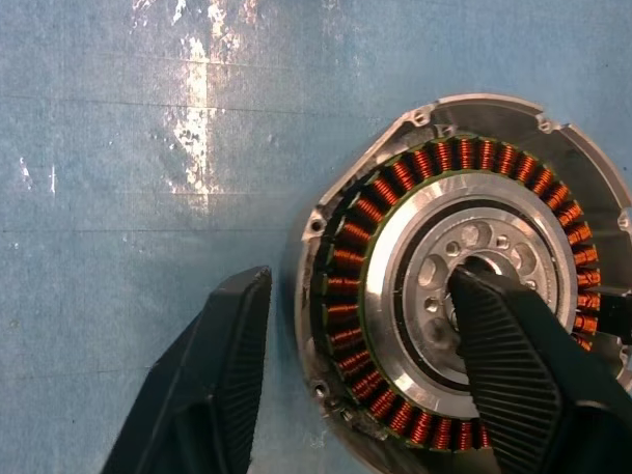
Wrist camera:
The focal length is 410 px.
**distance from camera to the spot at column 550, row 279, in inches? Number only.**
4.4

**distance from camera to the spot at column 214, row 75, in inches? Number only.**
4.5

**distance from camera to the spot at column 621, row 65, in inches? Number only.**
6.2

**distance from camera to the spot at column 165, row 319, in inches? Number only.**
4.3

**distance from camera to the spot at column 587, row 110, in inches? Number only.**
6.0

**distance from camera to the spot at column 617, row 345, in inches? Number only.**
4.4

